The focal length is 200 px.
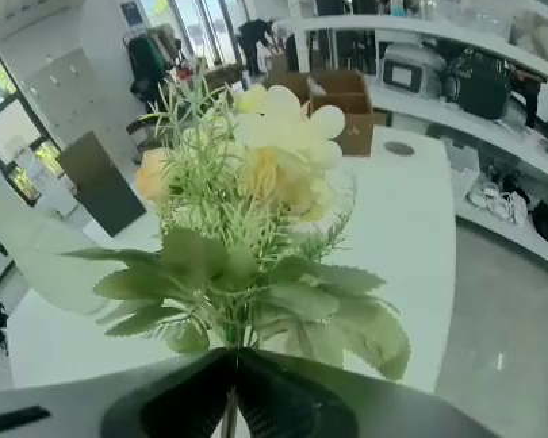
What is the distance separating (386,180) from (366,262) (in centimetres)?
14.9

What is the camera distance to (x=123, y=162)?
8.503 ft

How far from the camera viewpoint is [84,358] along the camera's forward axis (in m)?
0.138

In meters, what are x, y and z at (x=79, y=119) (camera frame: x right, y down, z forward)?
(-2.429, -1.442, 1.855)

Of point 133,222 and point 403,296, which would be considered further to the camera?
point 133,222

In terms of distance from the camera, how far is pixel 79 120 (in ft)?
6.108

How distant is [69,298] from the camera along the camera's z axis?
16.3 centimetres

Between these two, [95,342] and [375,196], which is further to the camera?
[375,196]

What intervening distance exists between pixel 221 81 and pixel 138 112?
150.6 cm

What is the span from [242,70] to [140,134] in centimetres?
206.7

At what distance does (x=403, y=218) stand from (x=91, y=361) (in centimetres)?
40.2

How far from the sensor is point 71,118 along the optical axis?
175.4 cm

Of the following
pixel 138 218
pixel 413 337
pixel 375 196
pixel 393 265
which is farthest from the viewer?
pixel 138 218

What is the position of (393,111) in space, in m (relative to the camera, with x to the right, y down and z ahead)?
(0.650, -0.586, 1.026)

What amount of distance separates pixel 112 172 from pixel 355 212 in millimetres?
385

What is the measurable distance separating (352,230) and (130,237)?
1.077 ft

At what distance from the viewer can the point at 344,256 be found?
206 millimetres

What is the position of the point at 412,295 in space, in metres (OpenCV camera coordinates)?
(0.129, 0.064, 0.167)

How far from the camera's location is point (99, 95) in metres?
2.008

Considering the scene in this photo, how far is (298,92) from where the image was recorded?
0.377m

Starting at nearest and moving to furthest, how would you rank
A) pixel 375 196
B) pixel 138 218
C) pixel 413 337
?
pixel 413 337, pixel 375 196, pixel 138 218

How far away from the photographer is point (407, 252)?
0.200 metres
